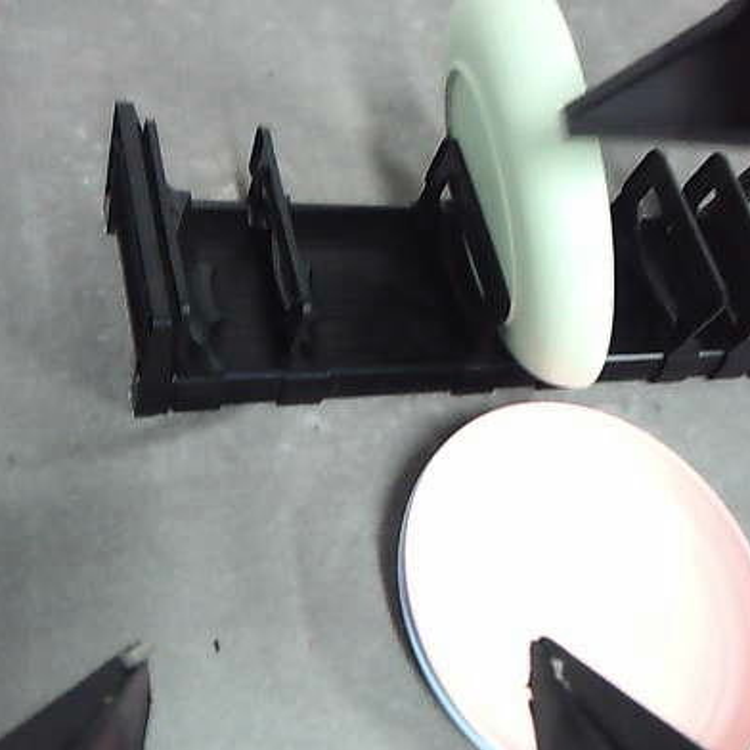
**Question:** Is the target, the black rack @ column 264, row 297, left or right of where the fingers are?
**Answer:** left

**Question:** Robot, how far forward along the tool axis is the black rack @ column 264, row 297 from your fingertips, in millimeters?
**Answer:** 355 mm

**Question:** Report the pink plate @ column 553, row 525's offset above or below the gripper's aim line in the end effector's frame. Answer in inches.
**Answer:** down: 4.8 in

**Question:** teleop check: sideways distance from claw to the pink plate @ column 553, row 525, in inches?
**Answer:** right: 4.4 in

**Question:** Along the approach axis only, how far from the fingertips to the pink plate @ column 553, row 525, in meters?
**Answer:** 0.311 m

